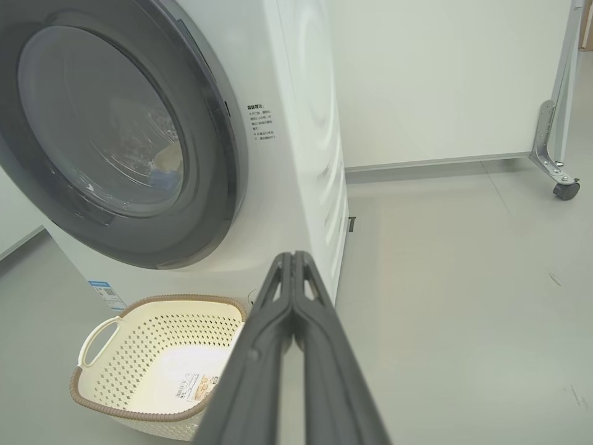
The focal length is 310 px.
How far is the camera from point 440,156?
1.011 meters

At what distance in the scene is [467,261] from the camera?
729 millimetres

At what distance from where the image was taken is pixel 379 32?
32.90 inches

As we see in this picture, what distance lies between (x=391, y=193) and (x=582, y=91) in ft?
4.170

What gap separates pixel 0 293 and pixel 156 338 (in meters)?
0.829

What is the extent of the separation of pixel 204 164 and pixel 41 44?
0.298 m

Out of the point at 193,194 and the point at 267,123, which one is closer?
the point at 267,123

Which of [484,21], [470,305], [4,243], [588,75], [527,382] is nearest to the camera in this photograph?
[527,382]

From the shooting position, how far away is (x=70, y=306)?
89.2 cm

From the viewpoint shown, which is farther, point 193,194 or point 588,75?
point 588,75

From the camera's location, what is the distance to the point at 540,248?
0.717m

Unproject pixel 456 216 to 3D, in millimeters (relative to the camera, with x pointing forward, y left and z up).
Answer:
(878, -459, 18)

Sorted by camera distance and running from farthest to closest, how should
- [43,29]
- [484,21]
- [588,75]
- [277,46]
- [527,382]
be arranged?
1. [588,75]
2. [484,21]
3. [527,382]
4. [43,29]
5. [277,46]

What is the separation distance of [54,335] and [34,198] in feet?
1.555

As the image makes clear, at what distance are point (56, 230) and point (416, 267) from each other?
2.668 feet

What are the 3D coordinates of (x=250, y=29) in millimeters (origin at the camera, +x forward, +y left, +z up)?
(332, 51, 212)

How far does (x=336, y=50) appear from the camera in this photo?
2.877ft

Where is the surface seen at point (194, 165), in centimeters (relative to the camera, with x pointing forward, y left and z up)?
(42.6, 14.3, 7.9)

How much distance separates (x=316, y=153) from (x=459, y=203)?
0.617 meters

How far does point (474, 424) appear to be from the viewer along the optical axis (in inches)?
17.87

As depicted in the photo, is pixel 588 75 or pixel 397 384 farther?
pixel 588 75

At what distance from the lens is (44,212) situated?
55.5 centimetres

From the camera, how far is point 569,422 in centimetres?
42.9
